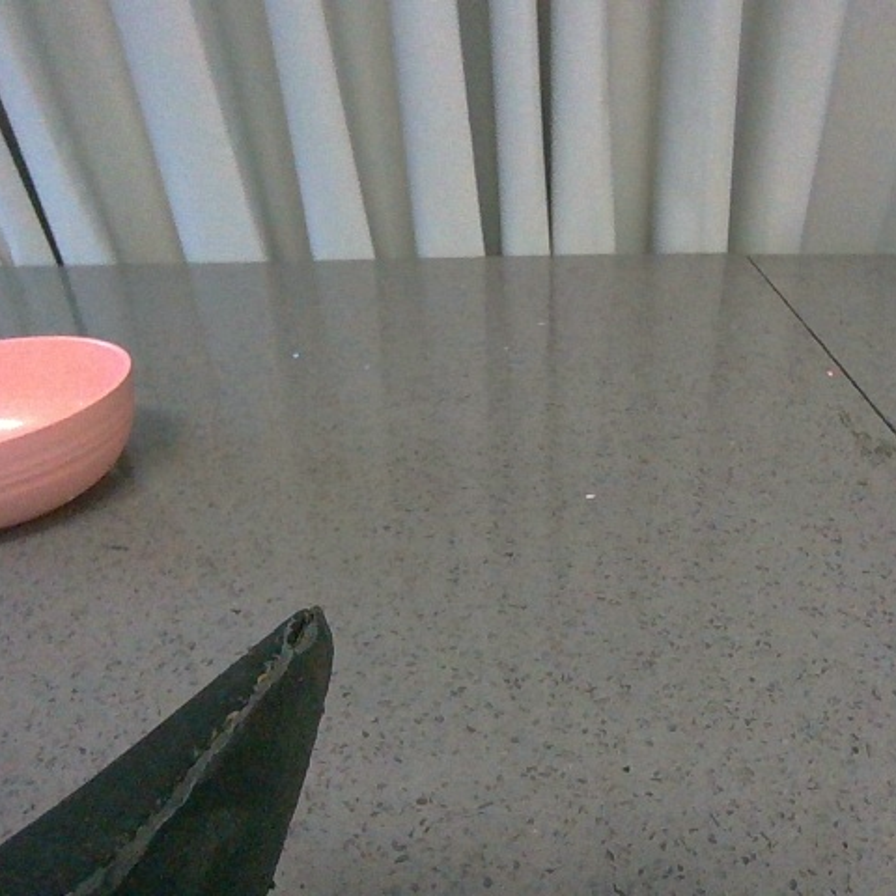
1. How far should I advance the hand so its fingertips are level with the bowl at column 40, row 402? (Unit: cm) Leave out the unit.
28.5
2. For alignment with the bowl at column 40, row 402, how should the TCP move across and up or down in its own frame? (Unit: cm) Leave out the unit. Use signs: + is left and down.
(28.6, 10.5)
